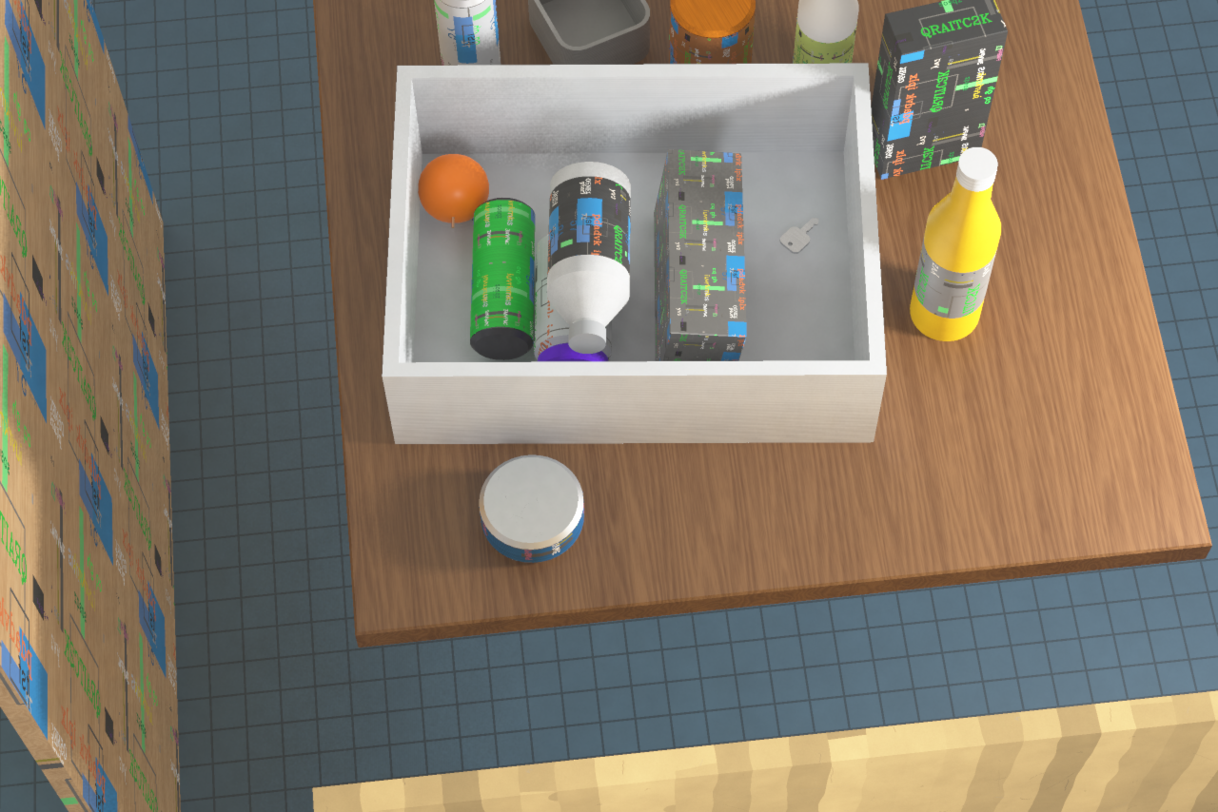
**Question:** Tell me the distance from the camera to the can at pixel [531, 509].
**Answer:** Approximately 1.98 metres.

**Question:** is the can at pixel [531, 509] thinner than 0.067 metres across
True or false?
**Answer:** false

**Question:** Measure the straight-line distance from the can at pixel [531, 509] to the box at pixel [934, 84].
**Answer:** Somewhere around 0.49 metres.

